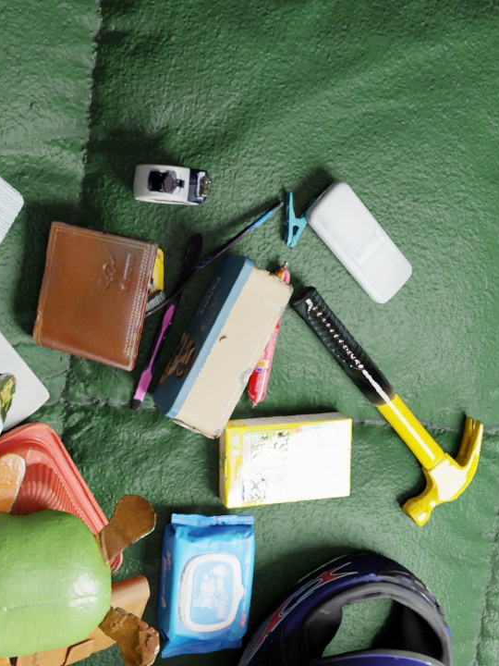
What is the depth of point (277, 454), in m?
0.88
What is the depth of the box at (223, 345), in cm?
82.4
